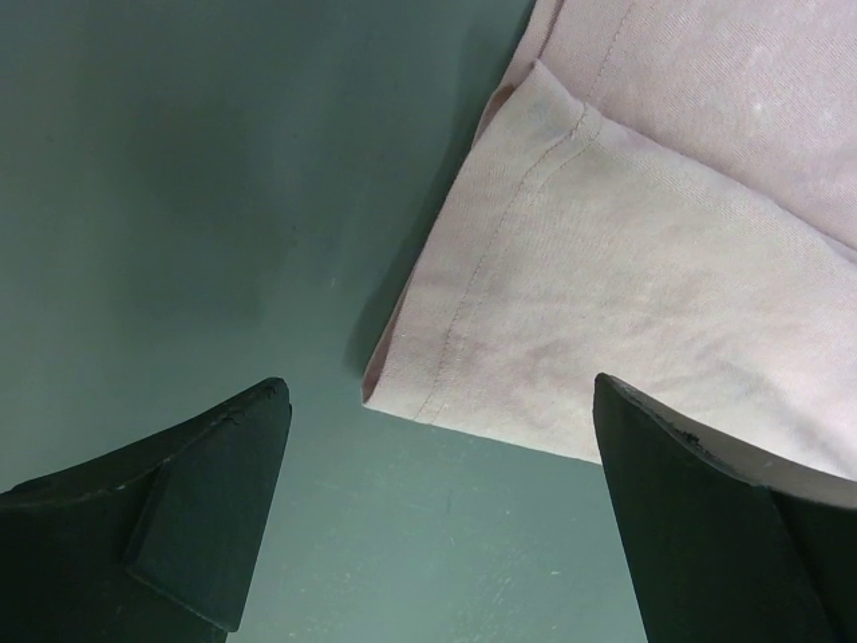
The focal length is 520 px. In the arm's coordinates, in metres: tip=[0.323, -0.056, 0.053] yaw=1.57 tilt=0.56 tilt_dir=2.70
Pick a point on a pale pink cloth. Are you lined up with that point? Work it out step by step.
Pale pink cloth: pixel (587, 251)
Where the gripper would land: (419, 352)
Gap right in the picture ≈ 0.062 m
Gap up in the picture ≈ 0.028 m
Picture right, in the arm's axes = (cos(yaw), sin(yaw)) = (cos(1.57), sin(1.57)) = (0.001, 1.000)
Picture up, in the arm's axes = (-sin(yaw), cos(yaw)) = (-1.000, 0.001)
Move = gap right × picture right + gap up × picture up = 0.062 × (0.001, 1.000) + 0.028 × (-1.000, 0.001) = (-0.028, 0.062) m
Target = tip + move = (0.323, -0.056) + (-0.028, 0.062) = (0.295, 0.006) m
Length of the move = √((-0.028)² + 0.062²) = 0.068 m
Lined up (within 0.02 m)? 0.068 ≥ 0.02, so no
